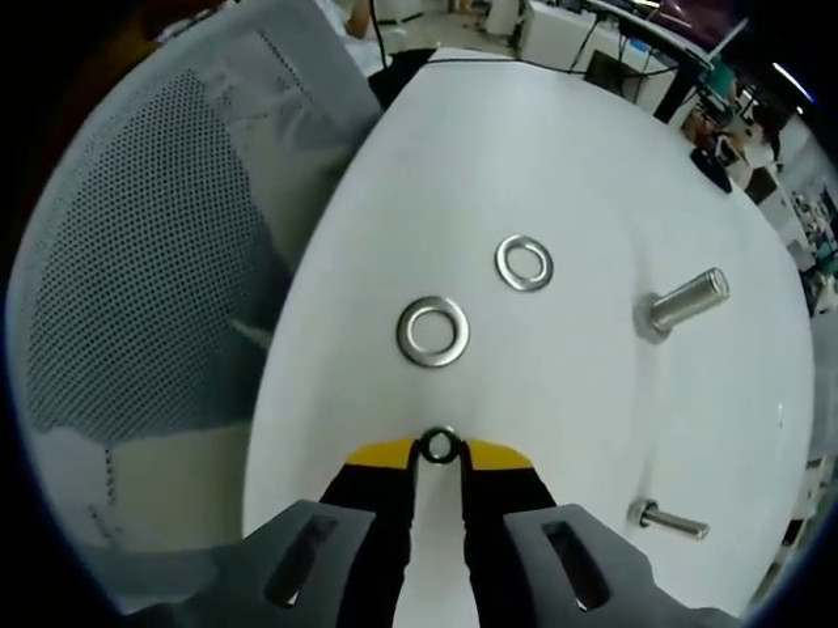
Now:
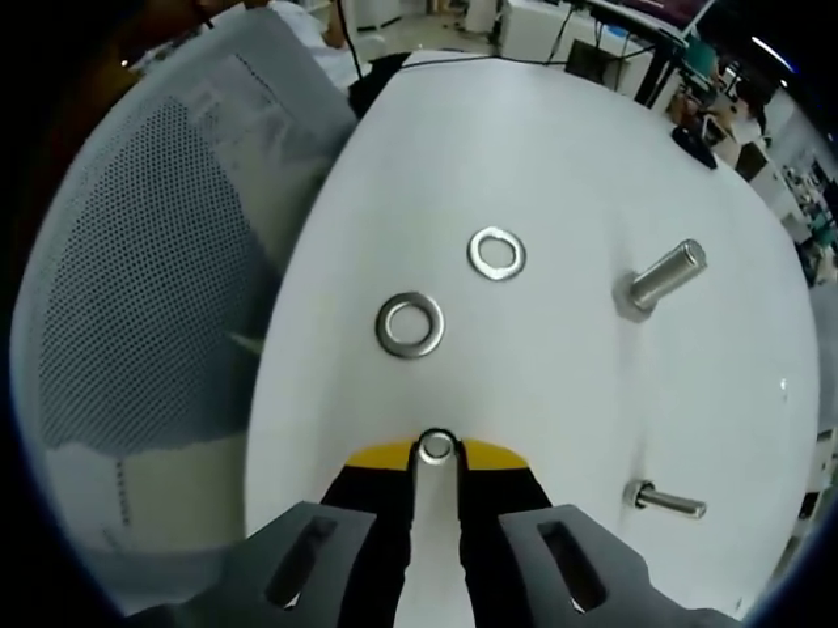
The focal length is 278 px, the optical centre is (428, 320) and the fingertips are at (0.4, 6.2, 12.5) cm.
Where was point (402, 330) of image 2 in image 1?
[424, 337]
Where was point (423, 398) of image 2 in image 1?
[436, 403]
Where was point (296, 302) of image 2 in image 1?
[309, 297]
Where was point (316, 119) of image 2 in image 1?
[338, 107]
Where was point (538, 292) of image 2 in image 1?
[562, 305]
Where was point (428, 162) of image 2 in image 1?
[455, 162]
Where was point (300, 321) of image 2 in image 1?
[313, 317]
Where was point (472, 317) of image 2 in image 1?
[494, 325]
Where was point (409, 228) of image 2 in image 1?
[433, 228]
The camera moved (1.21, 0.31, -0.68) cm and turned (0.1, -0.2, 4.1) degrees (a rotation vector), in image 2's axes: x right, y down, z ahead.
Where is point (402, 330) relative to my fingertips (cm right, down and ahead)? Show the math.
Match in image 1: (424, 337)
Lens distortion: small
Corrected for the turn = (424, 337) rotated by (-0.1, 0.2, -4.1) degrees = (426, 338)
Disparity in x = 426 - 402 = 24 px
Pixels from centre = 426 - 428 = -2 px
Depth = (focal length · move right - pixels from centre · move ahead) / disparity = (278 · 1.21 - (-2) · (-0.68)) / 24 = (336.38 - 1.36) / 24 = 335.02 / 24 = 14.0 cm
Right of the camera = (x - centre x) · depth / focal length = (402 - 428) · 14.0 / 278 = -1.3 cm
Down from the camera = (y - centre y) · depth / focal length = (330 - 320) · 14.0 / 278 = 0.5 cm
Offset = (right, down, depth) - fingertips = (-1.3, 0.5, 14.0) - (0.4, 6.2, 12.5) = (-1.7, -5.7, 1.5) cm
Between the fingers? no
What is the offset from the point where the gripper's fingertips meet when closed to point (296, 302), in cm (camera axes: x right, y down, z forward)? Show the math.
Match in image 1: (309, 297)
Lens distortion: too large to triangulate
Estimated depth ≈ 14.9 cm
Right of the camera ≈ -7.7 cm
Down from the camera ≈ -1.0 cm
Offset = (right, down, depth) - fingertips = (-7.7, -1.0, 14.9) - (0.4, 6.2, 12.5) = (-8.1, -7.2, 2.4) cm
Between the fingers? no
